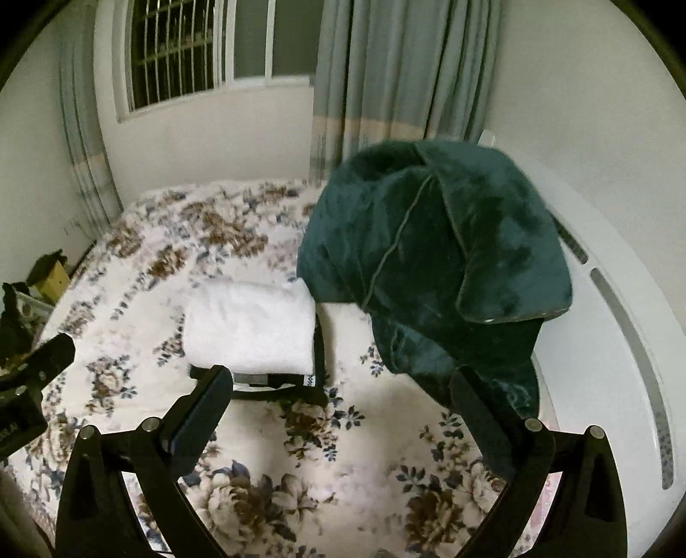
Query: Point <308, 194> vs point <555, 286>: is the first one nearer the camera? Yes or no?
Result: no
Query: Point <340, 157>: more than 70 centimetres from the lens or not? Yes or no?
Result: yes
Query: Compare point <516, 275> with point <173, 434>: which one is closer to the camera?
Result: point <173, 434>
Query: Can you tell if point <275, 170> is closer to the camera than point <490, 295>? Yes or no?
Result: no
Query: what's the real distance point <173, 434> to point <516, 275>
Report lengths in centimetres. Roughly is fine. Write numbers in words.
Result: sixty-one centimetres
Query: If I drew a straight line from point <340, 157> to point <275, 170>, how long would it be in centimetres? Roughly is fine. Write numbers in words.
Result: thirty-five centimetres
